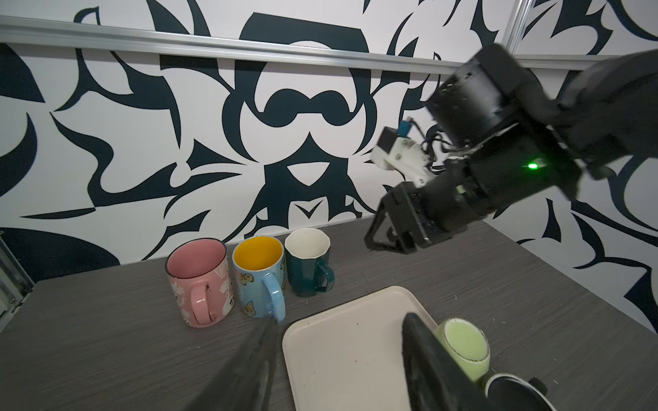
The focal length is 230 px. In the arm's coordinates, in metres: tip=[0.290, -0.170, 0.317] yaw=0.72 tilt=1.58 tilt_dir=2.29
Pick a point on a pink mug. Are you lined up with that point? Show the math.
Pink mug: pixel (197, 266)
Going straight down, the gripper lands: below the image
Offset right in the image ≈ -0.225 m
Offset up in the image ≈ 0.252 m
Image right, in the arm's axes = (cos(yaw), sin(yaw)) = (cos(0.72), sin(0.72)) = (0.752, 0.659)
Image up, in the arm's axes = (-sin(yaw), cos(yaw)) = (-0.659, 0.752)
Move = offset right * image right + offset up * image up = -0.225 * (0.752, 0.659) + 0.252 * (-0.659, 0.752) = (-0.335, 0.041) m
New position = tip + move = (0.290, -0.170) + (-0.335, 0.041) = (-0.045, -0.129) m
Distance to move = sqrt((-0.335)^2 + 0.041^2) = 0.337 m
Lined up (within 0.02 m)? 0.337 >= 0.02, so no
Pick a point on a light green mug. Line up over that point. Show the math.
Light green mug: pixel (462, 338)
Going straight down, the gripper lands: below the image
Offset right in the image ≈ 0.189 m
Offset up in the image ≈ 0.135 m
Image right, in the arm's axes = (cos(yaw), sin(yaw)) = (cos(0.72), sin(0.72)) = (0.752, 0.659)
Image up, in the arm's axes = (-sin(yaw), cos(yaw)) = (-0.659, 0.752)
Move = offset right * image right + offset up * image up = 0.189 * (0.752, 0.659) + 0.135 * (-0.659, 0.752) = (0.053, 0.226) m
New position = tip + move = (0.290, -0.170) + (0.053, 0.226) = (0.343, 0.056) m
Distance to move = sqrt(0.053^2 + 0.226^2) = 0.232 m
Lined up before the move (within 0.02 m)? 0.232 >= 0.02, so no
